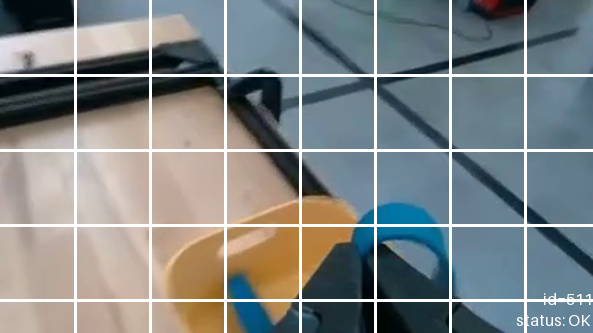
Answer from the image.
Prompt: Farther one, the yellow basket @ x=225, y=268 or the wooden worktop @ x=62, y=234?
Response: The wooden worktop.

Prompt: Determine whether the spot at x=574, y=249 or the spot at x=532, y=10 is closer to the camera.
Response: The spot at x=574, y=249.

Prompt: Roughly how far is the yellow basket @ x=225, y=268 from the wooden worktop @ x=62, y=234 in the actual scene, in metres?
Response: About 0.16 m.

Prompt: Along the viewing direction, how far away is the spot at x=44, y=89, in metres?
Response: About 0.53 m.

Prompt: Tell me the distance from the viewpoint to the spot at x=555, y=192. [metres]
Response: About 1.82 m.

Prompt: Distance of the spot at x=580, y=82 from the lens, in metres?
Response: About 2.52 m.

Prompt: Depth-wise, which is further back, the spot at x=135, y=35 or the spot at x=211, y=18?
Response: The spot at x=211, y=18.

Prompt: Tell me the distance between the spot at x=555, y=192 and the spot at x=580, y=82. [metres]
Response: About 1.03 m.

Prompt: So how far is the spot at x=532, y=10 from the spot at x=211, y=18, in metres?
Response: About 2.13 m.

